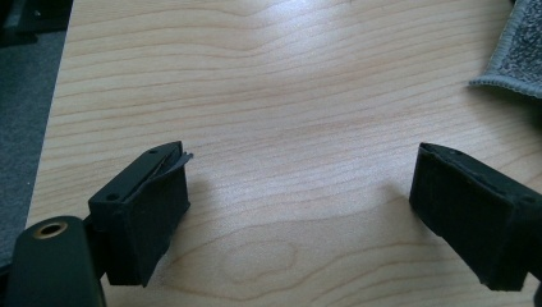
the spot at pixel [299, 174] distance to camera:
10.5 cm
estimated depth of the grey cloth:
12.1 cm
the spot at pixel [441, 36] distance from lens:
13.7 cm
